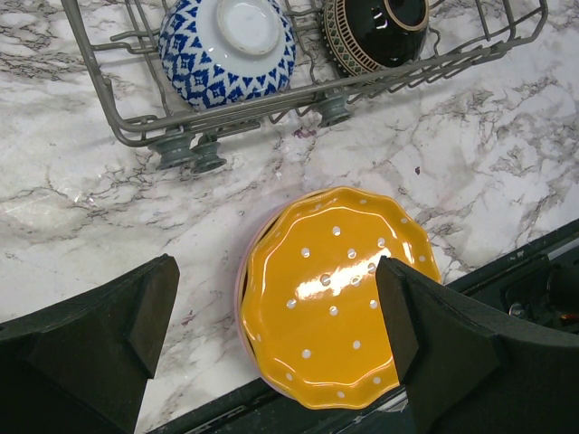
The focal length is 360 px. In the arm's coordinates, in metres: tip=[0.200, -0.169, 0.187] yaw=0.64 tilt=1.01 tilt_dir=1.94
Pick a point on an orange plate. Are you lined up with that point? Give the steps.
Orange plate: pixel (312, 321)
Spot straight below the gripper: (205, 257)
Gap right in the image ≈ 0.089 m
Gap up in the image ≈ -0.058 m
Image right, in the arm's axes = (cos(yaw), sin(yaw)) = (cos(0.64), sin(0.64)) = (0.802, 0.597)
Image up, in the arm's axes = (-sin(yaw), cos(yaw)) = (-0.597, 0.802)
Move = gap right · image right + gap up · image up = 0.089 · (0.802, 0.597) + (-0.058) · (-0.597, 0.802) = (0.106, 0.007) m
New position = tip + move = (0.200, -0.169) + (0.106, 0.007) = (0.306, -0.162) m
Distance to move = √(0.106² + 0.007²) = 0.106 m
Lined up (within 0.02 m)? 0.106 ≥ 0.02, so no
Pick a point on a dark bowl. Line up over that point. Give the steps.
Dark bowl: pixel (371, 35)
Spot straight below the gripper: (205, 257)
Gap right in the image ≈ 0.134 m
Gap up in the image ≈ 0.200 m
Image right, in the arm's axes = (cos(yaw), sin(yaw)) = (cos(0.64), sin(0.64)) = (0.802, 0.597)
Image up, in the arm's axes = (-sin(yaw), cos(yaw)) = (-0.597, 0.802)
Move = gap right · image right + gap up · image up = 0.134 · (0.802, 0.597) + 0.200 · (-0.597, 0.802) = (-0.012, 0.240) m
New position = tip + move = (0.200, -0.169) + (-0.012, 0.240) = (0.188, 0.071) m
Distance to move = √((-0.012)² + 0.240²) = 0.240 m
Lined up already (within 0.02 m)? 0.240 ≥ 0.02, so no
